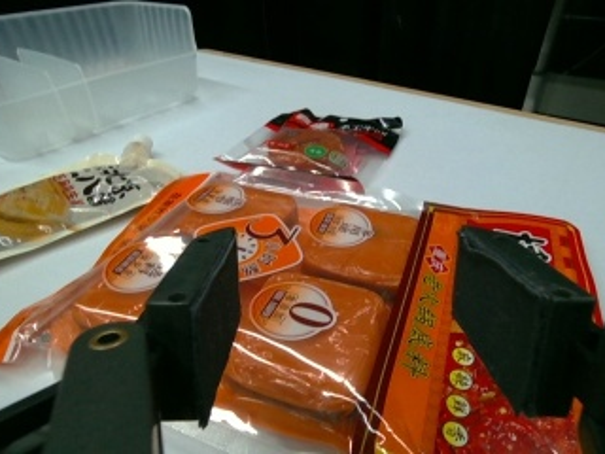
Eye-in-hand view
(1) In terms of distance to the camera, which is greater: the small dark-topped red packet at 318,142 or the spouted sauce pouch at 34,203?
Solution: It's the small dark-topped red packet.
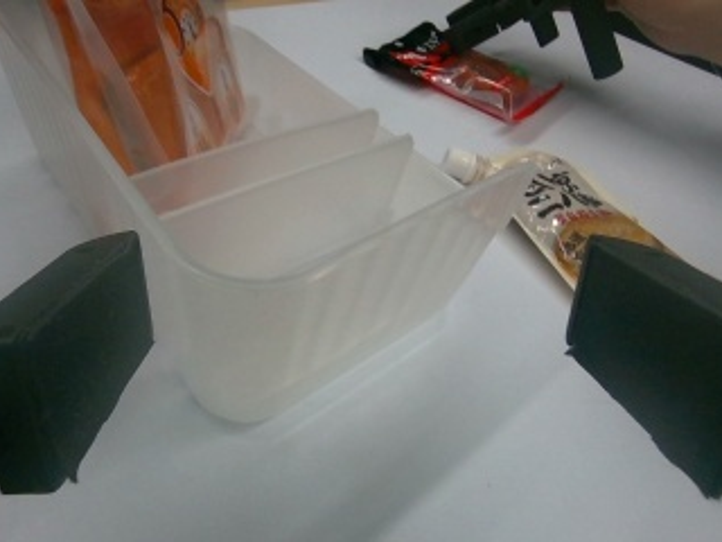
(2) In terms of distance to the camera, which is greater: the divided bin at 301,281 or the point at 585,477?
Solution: It's the point at 585,477.
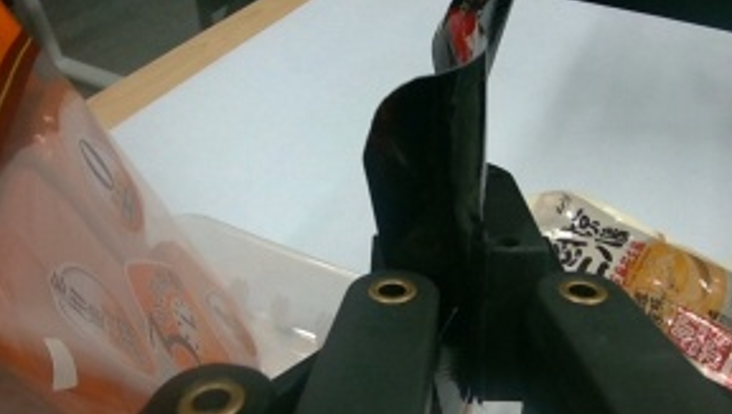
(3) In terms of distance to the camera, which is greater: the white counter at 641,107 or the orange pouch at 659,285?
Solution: It's the white counter.
